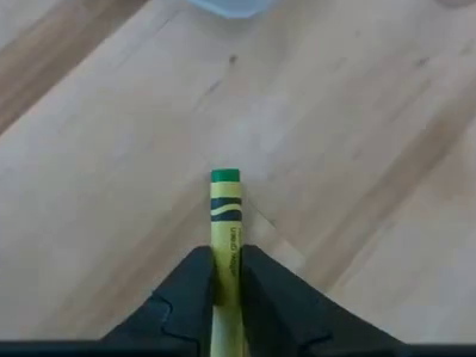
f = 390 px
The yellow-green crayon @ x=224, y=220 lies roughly 16 millimetres from the fingertips.
